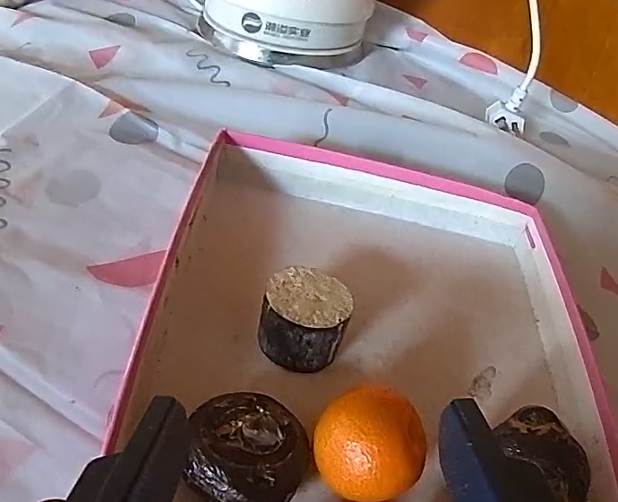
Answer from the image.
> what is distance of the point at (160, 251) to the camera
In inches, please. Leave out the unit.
9.8
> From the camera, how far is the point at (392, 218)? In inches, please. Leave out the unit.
11.9
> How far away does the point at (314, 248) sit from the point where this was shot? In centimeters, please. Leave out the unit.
26.9
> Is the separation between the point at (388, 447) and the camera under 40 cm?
yes
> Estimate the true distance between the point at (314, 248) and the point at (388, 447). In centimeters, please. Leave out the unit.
12.6
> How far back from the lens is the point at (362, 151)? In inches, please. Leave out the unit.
13.7
